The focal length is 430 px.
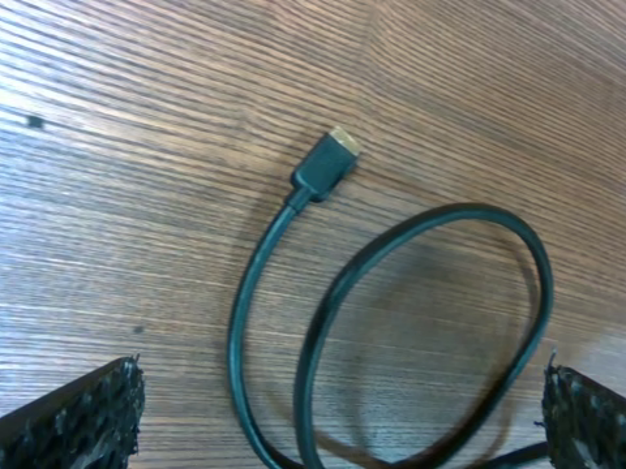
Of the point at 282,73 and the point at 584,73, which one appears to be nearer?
the point at 282,73

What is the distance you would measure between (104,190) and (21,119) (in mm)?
28

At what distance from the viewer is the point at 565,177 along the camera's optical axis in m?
0.197

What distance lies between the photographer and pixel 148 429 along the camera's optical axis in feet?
0.489

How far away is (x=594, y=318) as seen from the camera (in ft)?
0.709

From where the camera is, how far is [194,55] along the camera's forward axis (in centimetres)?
13.9

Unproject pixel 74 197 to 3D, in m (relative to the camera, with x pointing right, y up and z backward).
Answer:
(-0.071, 0.011, -0.134)

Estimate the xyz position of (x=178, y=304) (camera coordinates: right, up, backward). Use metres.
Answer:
(-0.045, -0.024, -0.147)

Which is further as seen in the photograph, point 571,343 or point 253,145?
point 571,343

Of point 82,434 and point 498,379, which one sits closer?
point 82,434

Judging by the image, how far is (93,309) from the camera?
0.139 meters

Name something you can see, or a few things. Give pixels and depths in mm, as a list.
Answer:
- small rectangular plug (326, 162): 148 mm

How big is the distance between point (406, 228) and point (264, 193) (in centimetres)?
6.0

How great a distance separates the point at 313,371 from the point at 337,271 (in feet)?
0.133

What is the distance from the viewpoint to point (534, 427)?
0.693 ft

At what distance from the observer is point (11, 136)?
0.127 meters

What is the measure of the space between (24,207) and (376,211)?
11.5 cm

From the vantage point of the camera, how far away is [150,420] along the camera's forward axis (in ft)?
0.488
